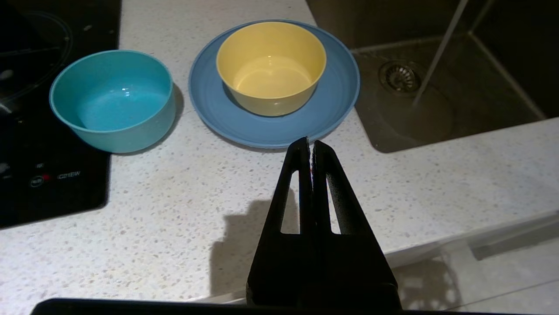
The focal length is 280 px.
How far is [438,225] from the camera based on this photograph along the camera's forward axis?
0.29m

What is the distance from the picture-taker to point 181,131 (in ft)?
1.13

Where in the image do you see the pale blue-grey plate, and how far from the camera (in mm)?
(336, 100), 349 mm

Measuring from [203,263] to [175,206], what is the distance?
6.8 centimetres

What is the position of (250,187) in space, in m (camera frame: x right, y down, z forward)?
(-0.035, 0.027, 0.309)

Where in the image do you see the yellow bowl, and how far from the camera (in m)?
(270, 65), 0.383 m

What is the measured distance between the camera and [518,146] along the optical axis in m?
0.34

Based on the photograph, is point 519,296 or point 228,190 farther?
point 519,296

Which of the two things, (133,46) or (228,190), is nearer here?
(228,190)

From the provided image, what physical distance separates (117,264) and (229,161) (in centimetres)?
14.7

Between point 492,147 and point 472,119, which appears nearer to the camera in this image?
point 492,147

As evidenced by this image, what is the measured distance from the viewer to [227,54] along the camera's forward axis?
35.7 centimetres

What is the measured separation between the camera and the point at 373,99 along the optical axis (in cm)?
62.6

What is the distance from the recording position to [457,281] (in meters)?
0.96

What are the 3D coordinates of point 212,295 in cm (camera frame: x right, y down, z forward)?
(-6.4, 11.8, 25.4)

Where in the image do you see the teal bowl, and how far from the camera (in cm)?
(114,98), 34.7 cm

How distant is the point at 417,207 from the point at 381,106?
1.195ft

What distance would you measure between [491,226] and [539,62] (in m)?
0.51

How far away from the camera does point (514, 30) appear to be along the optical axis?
0.63m

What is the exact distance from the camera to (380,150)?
1.098ft
